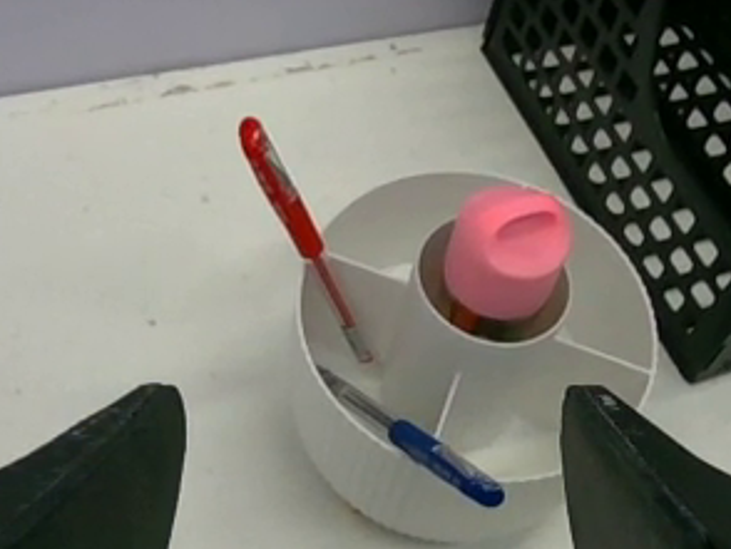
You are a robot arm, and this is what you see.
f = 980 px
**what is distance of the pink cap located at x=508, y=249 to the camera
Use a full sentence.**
Looking through the camera, the pink cap located at x=508, y=249 is about 33.6 centimeters away.

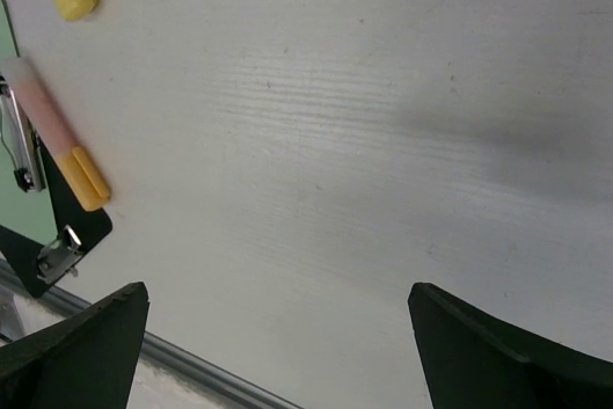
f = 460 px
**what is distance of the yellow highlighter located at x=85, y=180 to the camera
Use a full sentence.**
Looking through the camera, the yellow highlighter located at x=85, y=180 is about 32.4 centimeters away.

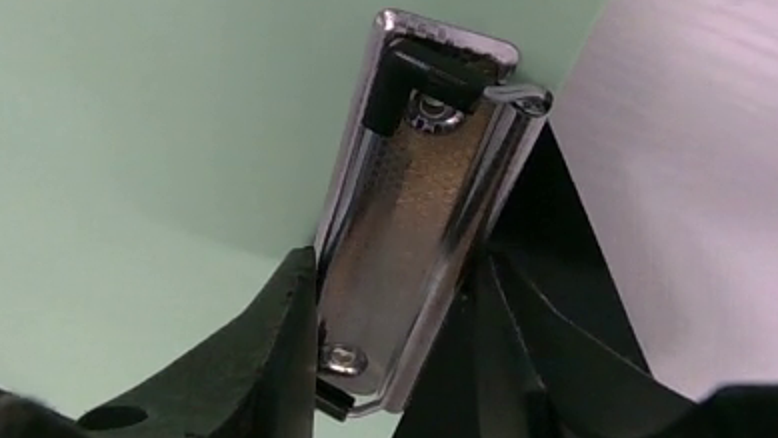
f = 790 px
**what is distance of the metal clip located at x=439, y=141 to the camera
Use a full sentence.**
Looking through the camera, the metal clip located at x=439, y=141 is about 13.4 centimeters away.

